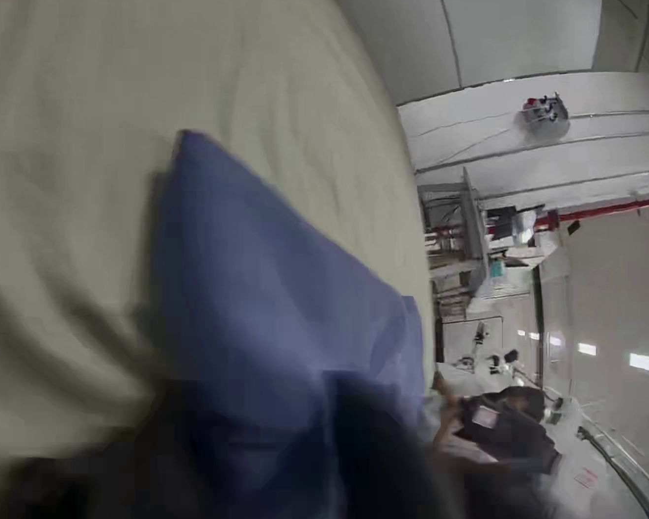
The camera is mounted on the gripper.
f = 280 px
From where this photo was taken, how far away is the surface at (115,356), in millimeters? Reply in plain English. From the lens, the surface at (115,356) is about 61 mm away.
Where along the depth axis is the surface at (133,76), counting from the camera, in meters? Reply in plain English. Measured from the camera, the surface at (133,76) is 0.069 m away.
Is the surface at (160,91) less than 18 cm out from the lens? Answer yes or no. Yes.
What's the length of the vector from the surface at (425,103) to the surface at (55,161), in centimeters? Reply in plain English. Taking depth into account, the surface at (425,103) and the surface at (55,161) are 281.0 cm apart.
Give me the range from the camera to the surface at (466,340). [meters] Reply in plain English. The camera is separated from the surface at (466,340) by 3.160 m.
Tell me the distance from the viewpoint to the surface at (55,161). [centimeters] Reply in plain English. From the viewpoint of this photo, the surface at (55,161) is 4.7 cm away.
